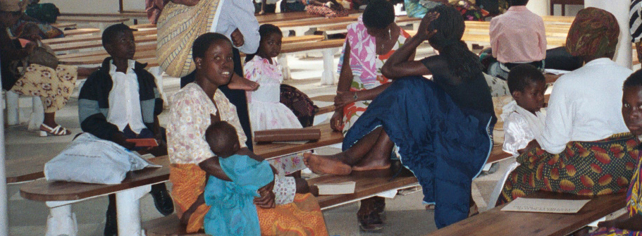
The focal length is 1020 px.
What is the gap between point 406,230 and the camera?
5.09 m

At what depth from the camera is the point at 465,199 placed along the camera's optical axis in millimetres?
4382

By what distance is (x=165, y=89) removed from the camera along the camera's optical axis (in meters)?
11.0

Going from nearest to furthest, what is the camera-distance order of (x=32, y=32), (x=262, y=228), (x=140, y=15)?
(x=262, y=228) < (x=32, y=32) < (x=140, y=15)

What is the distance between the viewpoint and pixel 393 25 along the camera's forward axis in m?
5.68

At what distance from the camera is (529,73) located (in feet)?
14.4

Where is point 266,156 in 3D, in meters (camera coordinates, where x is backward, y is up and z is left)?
(-4.82, -0.18, 0.26)

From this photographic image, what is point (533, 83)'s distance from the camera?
4368 mm

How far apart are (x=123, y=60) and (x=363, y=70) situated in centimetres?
138

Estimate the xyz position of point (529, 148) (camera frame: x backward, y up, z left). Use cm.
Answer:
(-404, -12, -83)

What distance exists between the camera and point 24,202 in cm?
614

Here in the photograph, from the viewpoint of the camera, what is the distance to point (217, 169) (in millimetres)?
3723

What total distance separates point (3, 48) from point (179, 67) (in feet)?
12.6

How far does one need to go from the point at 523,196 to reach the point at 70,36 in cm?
840

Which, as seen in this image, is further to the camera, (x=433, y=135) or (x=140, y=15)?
(x=140, y=15)

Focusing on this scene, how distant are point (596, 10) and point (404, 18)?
895 cm

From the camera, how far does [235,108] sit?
437cm

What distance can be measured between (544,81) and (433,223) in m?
1.14

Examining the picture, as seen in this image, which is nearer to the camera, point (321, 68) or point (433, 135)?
point (433, 135)

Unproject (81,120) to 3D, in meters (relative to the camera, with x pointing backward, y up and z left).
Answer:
(-4.93, -0.01, 1.16)

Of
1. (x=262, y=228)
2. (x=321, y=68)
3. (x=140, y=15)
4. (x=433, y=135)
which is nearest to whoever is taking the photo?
(x=262, y=228)

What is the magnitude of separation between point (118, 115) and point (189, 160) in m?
1.19

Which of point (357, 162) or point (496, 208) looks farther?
point (357, 162)
